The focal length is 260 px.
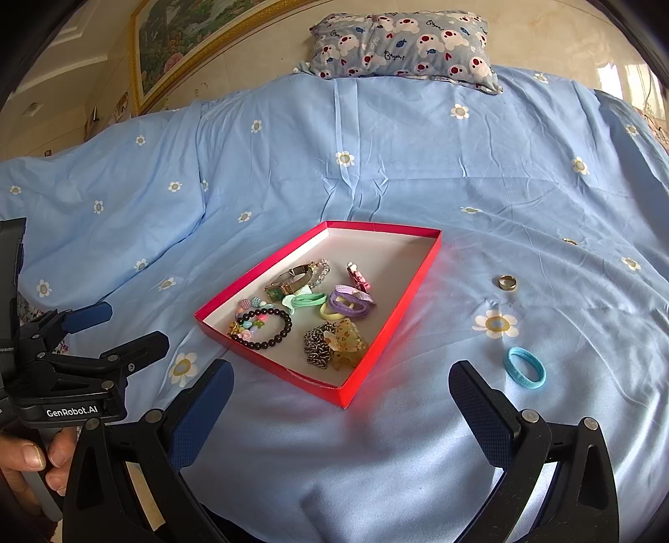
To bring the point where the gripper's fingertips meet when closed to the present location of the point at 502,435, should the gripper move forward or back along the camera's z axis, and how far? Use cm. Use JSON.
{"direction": "back", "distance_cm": 7.1}

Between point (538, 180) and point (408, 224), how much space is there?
34.2cm

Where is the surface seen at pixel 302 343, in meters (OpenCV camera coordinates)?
(-0.036, 0.056, 0.244)

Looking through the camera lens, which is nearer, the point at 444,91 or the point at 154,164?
the point at 444,91

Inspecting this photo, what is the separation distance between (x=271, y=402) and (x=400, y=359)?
11.0 cm

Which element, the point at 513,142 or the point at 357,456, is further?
the point at 513,142

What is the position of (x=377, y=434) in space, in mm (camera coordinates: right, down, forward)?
(24, 94, 143)

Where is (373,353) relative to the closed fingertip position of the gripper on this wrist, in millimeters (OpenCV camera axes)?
(25, 15, 64)

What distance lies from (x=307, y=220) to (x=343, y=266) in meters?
0.274

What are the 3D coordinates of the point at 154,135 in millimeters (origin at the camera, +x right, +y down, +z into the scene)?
(-730, -591, 680)

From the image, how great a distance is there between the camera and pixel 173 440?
53mm

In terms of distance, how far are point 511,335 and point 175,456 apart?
250mm

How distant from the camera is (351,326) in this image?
0.216 meters

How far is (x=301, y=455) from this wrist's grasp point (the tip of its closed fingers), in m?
0.077

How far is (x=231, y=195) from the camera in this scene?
0.745m

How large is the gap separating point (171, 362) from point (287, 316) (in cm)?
15.5

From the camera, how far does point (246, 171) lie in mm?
707

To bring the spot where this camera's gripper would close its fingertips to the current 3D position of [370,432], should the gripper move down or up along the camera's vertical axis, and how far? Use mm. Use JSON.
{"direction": "down", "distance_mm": 58}

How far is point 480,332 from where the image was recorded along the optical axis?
206 millimetres

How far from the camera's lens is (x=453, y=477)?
10.3cm

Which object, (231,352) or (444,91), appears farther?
(444,91)

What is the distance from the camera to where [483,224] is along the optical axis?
0.376 m

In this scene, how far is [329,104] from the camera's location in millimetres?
564

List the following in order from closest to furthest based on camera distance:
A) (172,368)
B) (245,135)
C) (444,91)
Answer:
(172,368) < (444,91) < (245,135)

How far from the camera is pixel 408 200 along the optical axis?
0.522 m

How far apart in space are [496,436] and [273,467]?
0.442ft

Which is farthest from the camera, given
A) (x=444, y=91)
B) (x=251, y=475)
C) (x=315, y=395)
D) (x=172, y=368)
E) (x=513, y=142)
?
(x=444, y=91)
